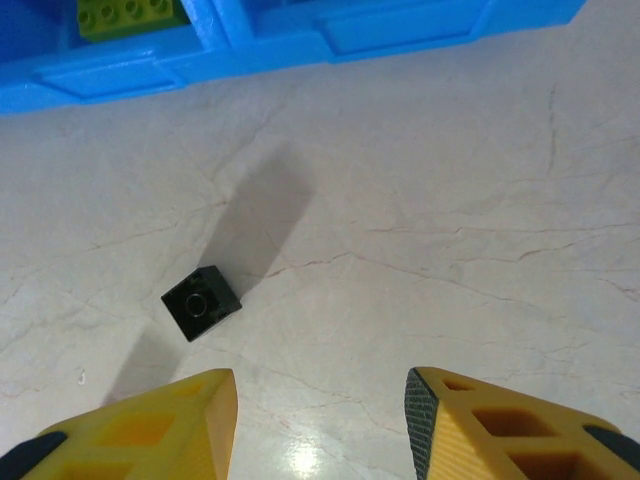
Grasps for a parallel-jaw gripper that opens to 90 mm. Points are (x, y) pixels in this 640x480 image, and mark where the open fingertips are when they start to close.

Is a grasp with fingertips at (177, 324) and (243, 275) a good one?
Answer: Yes

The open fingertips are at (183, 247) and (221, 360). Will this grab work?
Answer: Yes

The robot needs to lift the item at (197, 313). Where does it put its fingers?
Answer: [[210, 370], [217, 227]]

